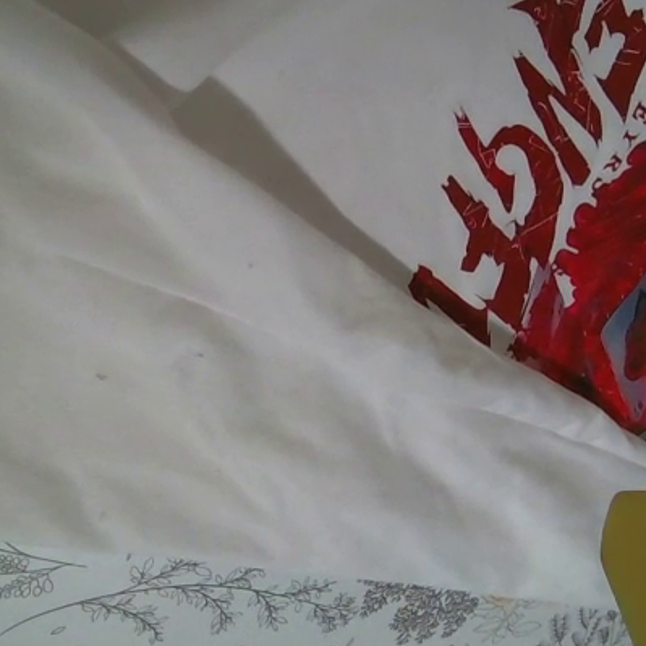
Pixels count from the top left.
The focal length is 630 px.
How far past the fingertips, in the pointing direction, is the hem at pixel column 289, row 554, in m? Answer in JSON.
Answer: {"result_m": 0.087}
